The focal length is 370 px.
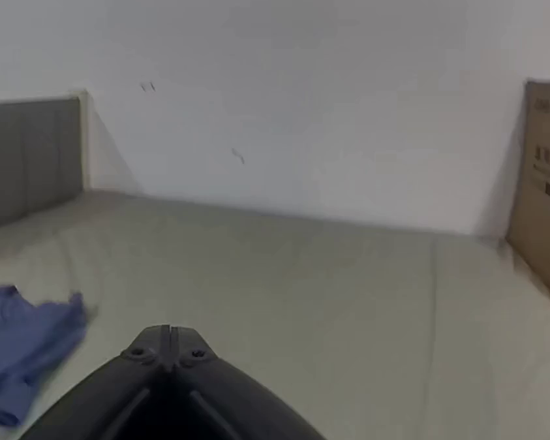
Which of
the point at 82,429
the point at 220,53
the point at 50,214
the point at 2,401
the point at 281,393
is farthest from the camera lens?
the point at 220,53

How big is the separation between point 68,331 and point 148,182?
2.823 feet

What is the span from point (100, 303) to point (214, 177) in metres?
0.709

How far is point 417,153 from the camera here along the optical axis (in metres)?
1.106

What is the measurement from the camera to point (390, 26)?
1.000 meters

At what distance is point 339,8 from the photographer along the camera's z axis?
1005 millimetres

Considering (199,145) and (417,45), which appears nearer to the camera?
(417,45)

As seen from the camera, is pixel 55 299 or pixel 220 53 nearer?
pixel 55 299

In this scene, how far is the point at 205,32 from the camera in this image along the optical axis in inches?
42.49

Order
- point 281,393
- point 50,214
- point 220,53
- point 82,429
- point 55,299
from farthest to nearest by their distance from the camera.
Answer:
point 220,53
point 50,214
point 55,299
point 281,393
point 82,429

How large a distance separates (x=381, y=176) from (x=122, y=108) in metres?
0.910

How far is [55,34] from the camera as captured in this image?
114.2 cm

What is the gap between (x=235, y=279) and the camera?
747mm

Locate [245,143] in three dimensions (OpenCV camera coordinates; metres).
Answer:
(-0.090, -0.243, 1.176)

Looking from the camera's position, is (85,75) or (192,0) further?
(85,75)

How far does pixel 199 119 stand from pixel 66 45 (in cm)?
63.4

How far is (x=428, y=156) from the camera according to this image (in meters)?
1.102

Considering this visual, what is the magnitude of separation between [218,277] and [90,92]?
3.055 feet

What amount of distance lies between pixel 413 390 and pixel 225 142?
0.929 metres

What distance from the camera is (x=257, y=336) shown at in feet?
1.893

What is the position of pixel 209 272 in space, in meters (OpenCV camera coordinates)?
(-0.132, 0.110, 0.762)

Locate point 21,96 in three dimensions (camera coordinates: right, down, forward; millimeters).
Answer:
(-1058, -518, 1248)

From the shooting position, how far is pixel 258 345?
0.555m
